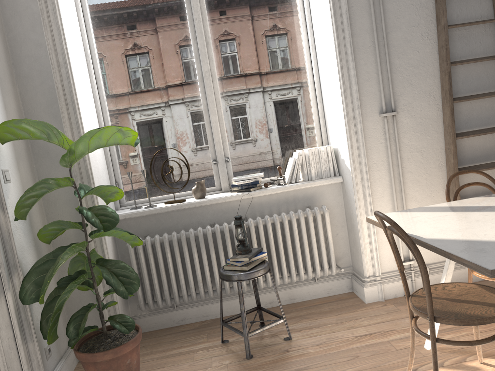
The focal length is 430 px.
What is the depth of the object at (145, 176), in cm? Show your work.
Endpoints: (146, 169), (149, 208)
Actual span ≈ 29.4 cm
Span in the image = √((149 − 146)² + (208 − 169)²) = 39 px
Distance from the camera = focal length × actual span ÷ span in the image = 430 × 29.4 ÷ 39 = 324.2 cm
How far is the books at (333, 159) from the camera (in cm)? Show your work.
Endpoints: (330, 145), (334, 176)
Actual span ≈ 24.4 cm
Span in the image = √((334 − 330)² + (176 − 145)²) = 31 px
Distance from the camera = focal length × actual span ÷ span in the image = 430 × 24.4 ÷ 31 = 338.5 cm
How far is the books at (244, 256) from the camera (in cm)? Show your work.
Endpoints: (230, 261), (262, 248)
Actual span ≈ 23.0 cm
Span in the image = √((262 − 230)² + (261 − 248)²) = 35 px
Distance from the camera = focal length × actual span ÷ span in the image = 430 × 23.0 ÷ 35 = 282.6 cm
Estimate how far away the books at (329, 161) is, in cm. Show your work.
Endpoints: (326, 146), (333, 176)
Actual span ≈ 25.1 cm
Span in the image = √((333 − 326)² + (176 − 146)²) = 31 px
Distance from the camera = focal length × actual span ÷ span in the image = 430 × 25.1 ÷ 31 = 348.2 cm
